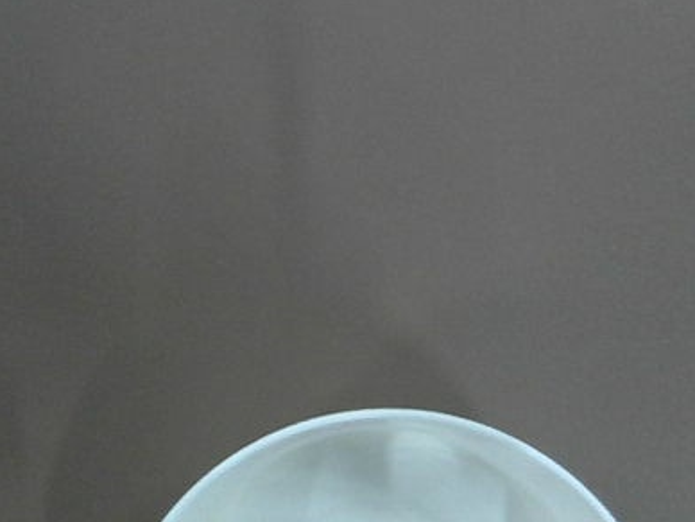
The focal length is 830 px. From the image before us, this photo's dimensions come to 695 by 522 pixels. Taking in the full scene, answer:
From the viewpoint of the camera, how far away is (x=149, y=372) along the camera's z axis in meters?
0.216

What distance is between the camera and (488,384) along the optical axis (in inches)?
8.61

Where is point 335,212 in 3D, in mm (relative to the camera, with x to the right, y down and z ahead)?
(-3, -13, 218)

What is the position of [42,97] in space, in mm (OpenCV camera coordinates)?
(-80, -43, 216)

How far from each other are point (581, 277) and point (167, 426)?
0.115 meters

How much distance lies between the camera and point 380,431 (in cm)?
20.4

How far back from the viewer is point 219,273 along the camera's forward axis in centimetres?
21.7

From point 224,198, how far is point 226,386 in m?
0.049

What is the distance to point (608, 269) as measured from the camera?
0.220 meters

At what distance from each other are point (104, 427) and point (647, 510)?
0.144m

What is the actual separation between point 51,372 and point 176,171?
2.43 inches

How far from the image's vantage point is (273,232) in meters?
0.217

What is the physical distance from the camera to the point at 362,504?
0.212 metres

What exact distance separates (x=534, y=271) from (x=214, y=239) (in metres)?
0.084

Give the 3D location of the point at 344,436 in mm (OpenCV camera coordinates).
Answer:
(-1, 44, 209)

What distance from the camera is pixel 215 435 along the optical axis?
0.216 meters

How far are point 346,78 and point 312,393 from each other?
8.3cm

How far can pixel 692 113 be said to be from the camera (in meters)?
0.222
